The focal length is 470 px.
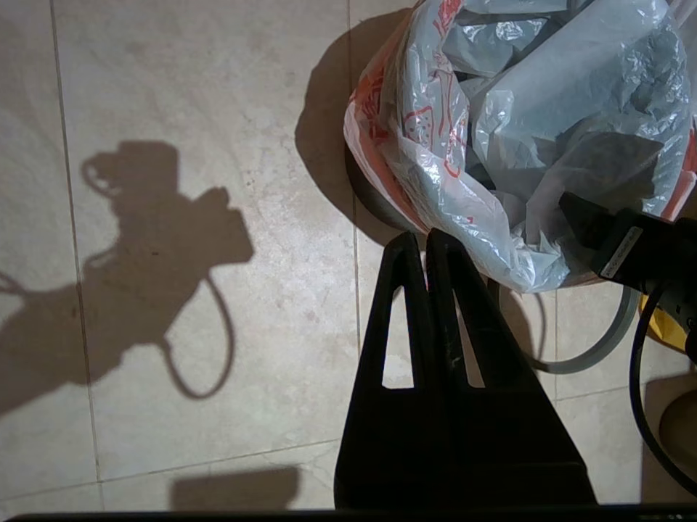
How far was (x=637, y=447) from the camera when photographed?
706 mm

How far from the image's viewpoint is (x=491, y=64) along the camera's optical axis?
43.5 cm

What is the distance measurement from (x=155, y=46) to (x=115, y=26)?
1.67 inches

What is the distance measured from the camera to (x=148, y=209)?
538 millimetres

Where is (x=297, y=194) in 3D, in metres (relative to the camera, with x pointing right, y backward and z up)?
(-0.061, -0.576, 0.080)

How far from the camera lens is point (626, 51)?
36.5 centimetres

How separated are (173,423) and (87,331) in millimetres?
140

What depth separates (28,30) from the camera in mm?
500

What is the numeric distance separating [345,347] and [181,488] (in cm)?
25.2

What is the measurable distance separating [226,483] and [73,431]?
0.591 ft

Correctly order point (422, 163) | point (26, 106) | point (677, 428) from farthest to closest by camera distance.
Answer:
point (677, 428) → point (26, 106) → point (422, 163)

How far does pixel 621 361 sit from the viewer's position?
2.247 feet

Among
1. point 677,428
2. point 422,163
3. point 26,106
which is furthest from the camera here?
point 677,428

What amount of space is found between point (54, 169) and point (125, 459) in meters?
0.328

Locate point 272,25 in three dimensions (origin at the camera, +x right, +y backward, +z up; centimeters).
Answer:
(-8.7, -55.3, 27.2)

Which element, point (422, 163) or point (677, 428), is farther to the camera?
point (677, 428)

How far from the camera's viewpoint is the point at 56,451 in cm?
53.1

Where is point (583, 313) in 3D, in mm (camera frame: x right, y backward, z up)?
(340, -662, -76)

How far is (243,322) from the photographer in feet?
1.864

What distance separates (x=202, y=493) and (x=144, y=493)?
0.065 meters

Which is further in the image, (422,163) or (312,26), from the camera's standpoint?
(312,26)

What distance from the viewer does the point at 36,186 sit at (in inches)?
20.16
